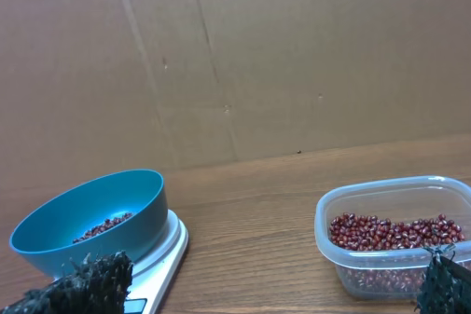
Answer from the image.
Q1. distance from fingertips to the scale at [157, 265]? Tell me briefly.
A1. Distance is 12.5 in.

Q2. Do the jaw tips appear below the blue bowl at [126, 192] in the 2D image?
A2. Yes.

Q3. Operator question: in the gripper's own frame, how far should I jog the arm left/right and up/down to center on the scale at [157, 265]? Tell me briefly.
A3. You'd move 5.8 in to the left and 7.6 in down.

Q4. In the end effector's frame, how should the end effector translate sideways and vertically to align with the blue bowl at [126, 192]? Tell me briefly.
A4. You'd move 8.9 in to the left and 6.1 in down.

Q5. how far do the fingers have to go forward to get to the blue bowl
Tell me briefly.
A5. The blue bowl: 12.0 in.

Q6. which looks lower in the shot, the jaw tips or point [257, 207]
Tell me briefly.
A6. In the shot, the jaw tips appear lower than point [257, 207].

